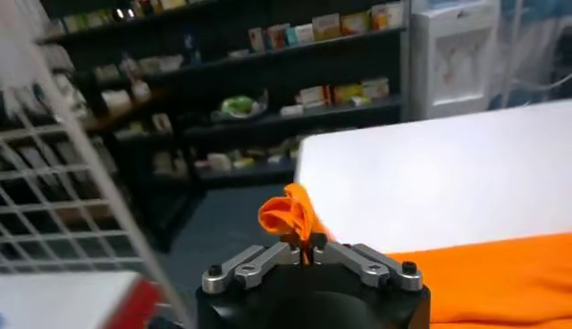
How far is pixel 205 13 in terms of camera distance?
1.769 m

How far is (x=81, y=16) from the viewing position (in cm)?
176.8

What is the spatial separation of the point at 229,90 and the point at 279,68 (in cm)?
37.2

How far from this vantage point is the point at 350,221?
38.6 centimetres

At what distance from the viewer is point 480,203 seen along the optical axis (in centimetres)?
36.4

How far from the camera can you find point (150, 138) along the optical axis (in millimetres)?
1933

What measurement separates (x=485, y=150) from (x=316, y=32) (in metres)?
1.391

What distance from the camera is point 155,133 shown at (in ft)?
6.437

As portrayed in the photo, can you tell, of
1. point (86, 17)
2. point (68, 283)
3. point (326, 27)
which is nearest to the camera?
point (68, 283)

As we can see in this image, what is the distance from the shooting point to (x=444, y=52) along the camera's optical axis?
1381 millimetres

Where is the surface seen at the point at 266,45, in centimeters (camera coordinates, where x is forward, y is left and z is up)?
(175.4, 11.6, 73.9)

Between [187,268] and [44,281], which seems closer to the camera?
[44,281]

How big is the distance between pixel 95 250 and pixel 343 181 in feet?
5.791

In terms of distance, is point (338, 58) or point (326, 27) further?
point (338, 58)

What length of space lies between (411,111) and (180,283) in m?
1.586

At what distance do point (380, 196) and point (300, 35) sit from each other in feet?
4.832

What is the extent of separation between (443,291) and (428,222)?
0.321ft

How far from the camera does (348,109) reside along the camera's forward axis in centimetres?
164.7

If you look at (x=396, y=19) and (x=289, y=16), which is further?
(x=289, y=16)

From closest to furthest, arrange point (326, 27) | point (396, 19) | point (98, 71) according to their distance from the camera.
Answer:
point (396, 19) → point (326, 27) → point (98, 71)

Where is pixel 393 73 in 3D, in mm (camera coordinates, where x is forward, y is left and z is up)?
(1791, -656, 582)

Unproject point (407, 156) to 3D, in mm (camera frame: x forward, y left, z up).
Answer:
(491, -202, 22)

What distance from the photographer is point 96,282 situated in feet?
1.318
